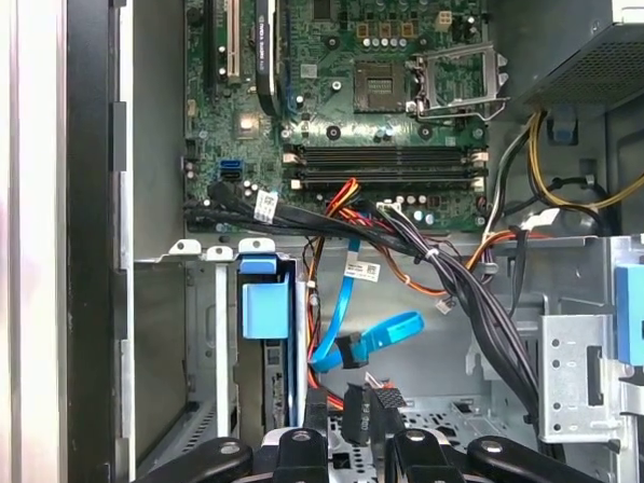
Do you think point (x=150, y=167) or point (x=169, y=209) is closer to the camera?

Point (x=150, y=167).

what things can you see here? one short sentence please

an open computer case with a green motherboard, memory slots, bundles of cables, a blue cable, blue plastic parts and a black gripper at the bottom.

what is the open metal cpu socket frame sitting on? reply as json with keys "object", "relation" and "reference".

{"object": "open metal cpu socket frame", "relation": "on", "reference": "green motherboard"}

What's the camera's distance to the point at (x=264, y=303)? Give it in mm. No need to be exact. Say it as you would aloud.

Two hundred four millimetres.

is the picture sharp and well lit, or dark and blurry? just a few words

fairly sharp and well lit

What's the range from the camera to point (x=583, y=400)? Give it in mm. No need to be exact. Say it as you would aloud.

Two hundred one millimetres.

